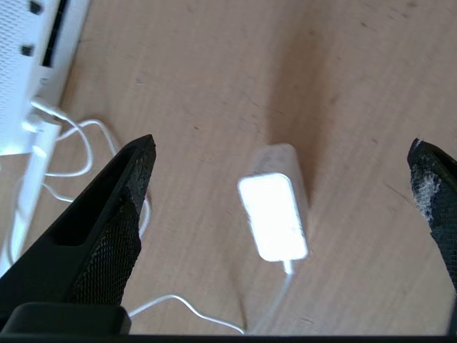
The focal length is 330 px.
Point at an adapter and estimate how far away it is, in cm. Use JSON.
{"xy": [271, 187], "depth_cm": 17.9}
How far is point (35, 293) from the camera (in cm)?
6.2
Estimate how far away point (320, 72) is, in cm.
22.8
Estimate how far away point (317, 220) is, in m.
0.235
